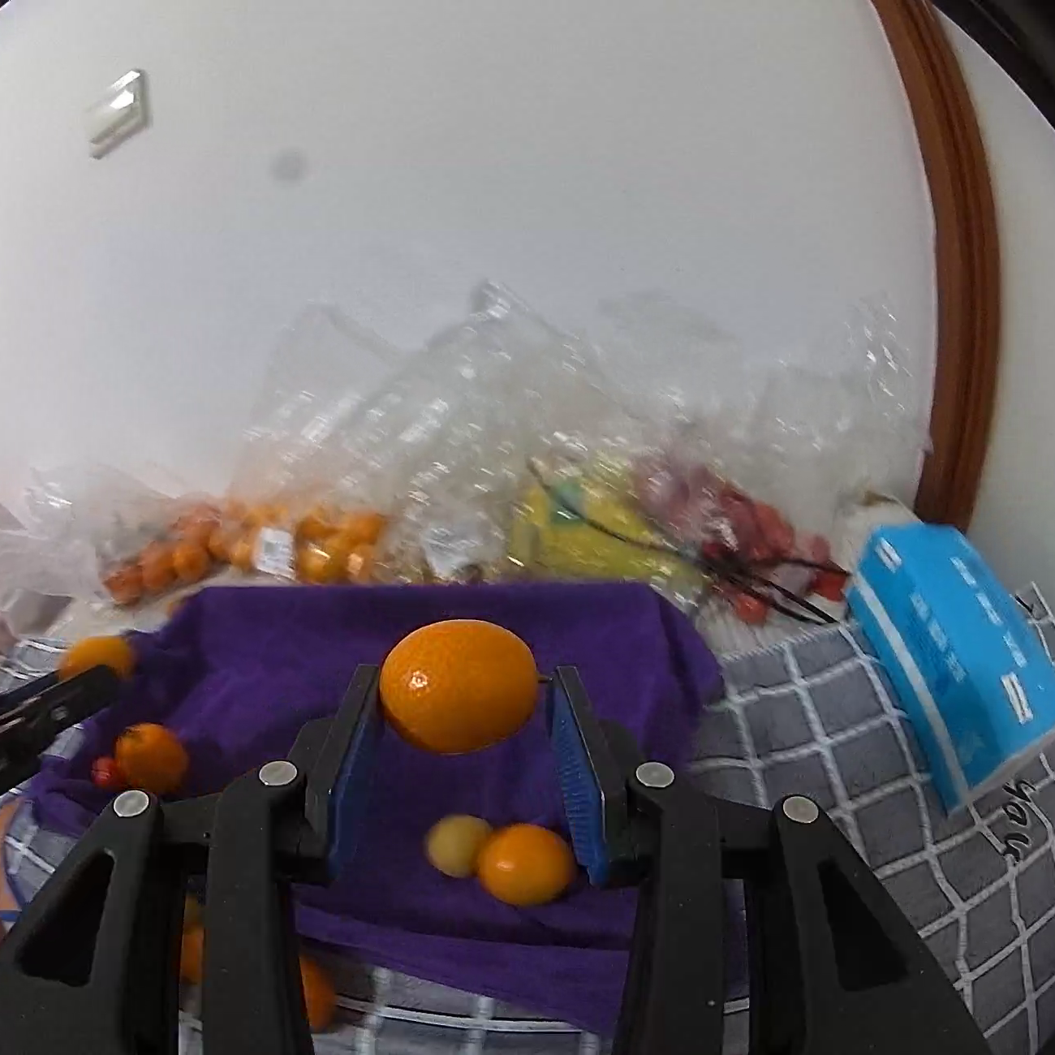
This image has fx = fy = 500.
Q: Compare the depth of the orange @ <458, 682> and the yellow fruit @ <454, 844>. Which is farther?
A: The yellow fruit, I'd say.
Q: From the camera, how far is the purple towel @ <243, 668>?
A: Maybe 32 cm.
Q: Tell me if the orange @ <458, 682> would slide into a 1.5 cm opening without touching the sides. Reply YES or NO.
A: NO
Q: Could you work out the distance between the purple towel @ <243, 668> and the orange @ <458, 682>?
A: Around 27 cm, point to point.
